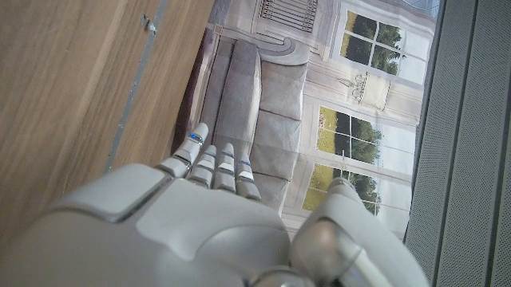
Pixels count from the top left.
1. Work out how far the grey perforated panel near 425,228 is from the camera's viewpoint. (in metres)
1.141 m
